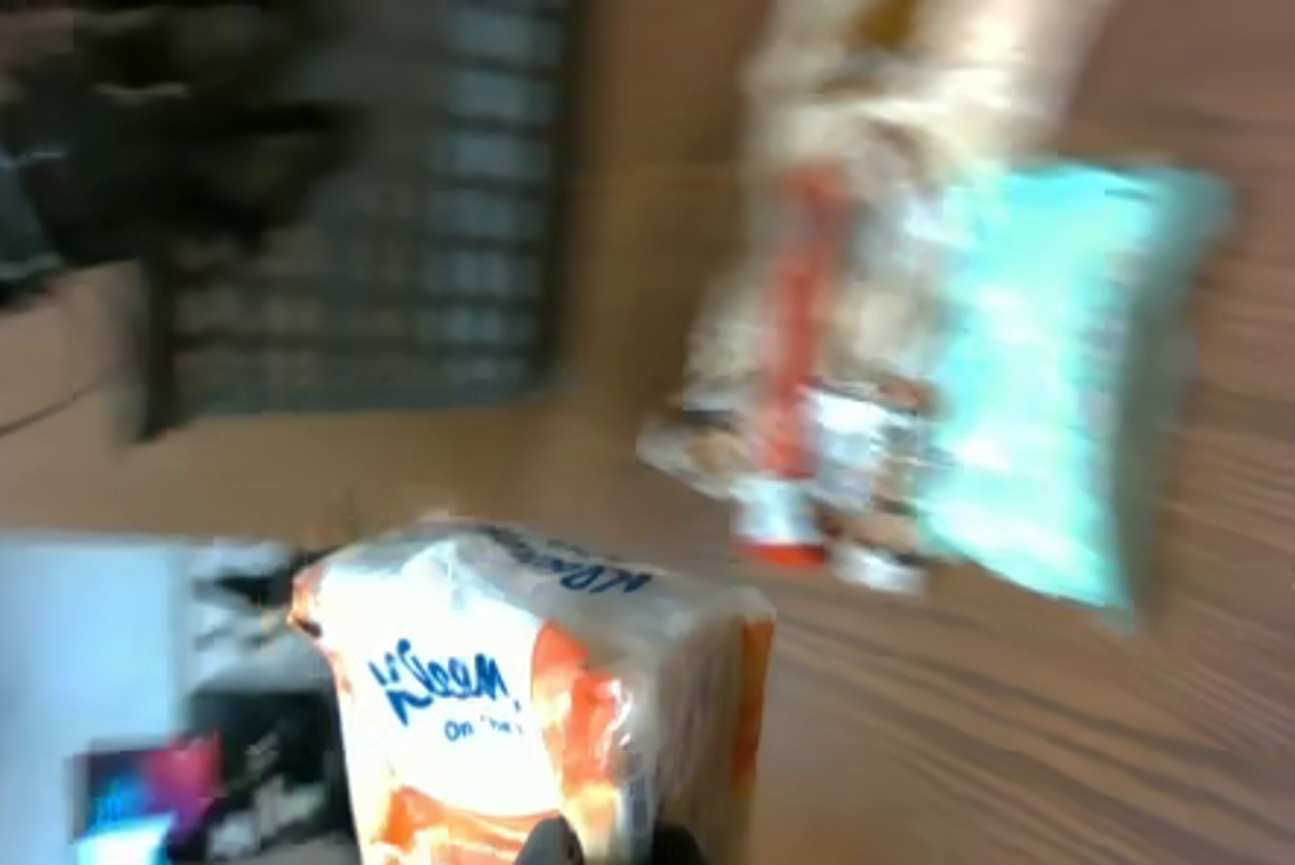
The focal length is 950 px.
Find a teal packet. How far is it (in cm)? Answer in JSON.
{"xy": [1062, 370], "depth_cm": 25.8}
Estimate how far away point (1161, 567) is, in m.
0.262
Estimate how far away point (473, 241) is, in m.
0.602
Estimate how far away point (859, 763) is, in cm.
37.8
